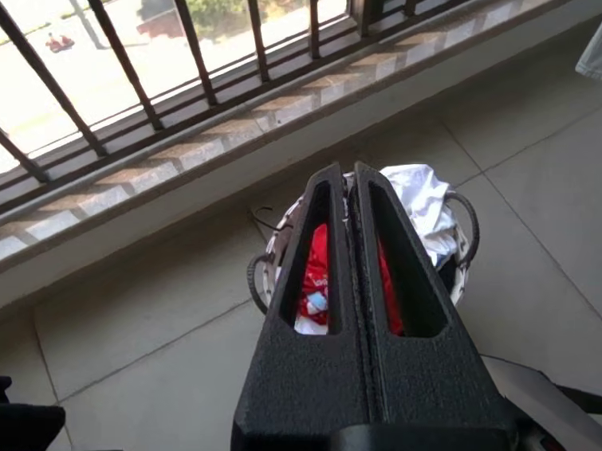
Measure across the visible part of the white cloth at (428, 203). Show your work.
Actual size ≈ 19.3 cm
Edge pixels: (407, 165), (455, 251)
Size in the image = √((455 - 407)² + (251 - 165)²) = 98 px
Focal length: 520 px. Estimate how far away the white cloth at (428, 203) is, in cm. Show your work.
Distance = focal length · actual size / size in the image = 520 · 19.3 / 98 = 102.4 cm
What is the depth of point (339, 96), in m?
1.218
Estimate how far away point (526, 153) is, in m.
1.445
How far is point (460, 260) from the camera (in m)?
0.958
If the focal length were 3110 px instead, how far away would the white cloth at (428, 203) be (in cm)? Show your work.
Distance = focal length · actual size / size in the image = 3110 · 19.3 / 98 = 612.5 cm
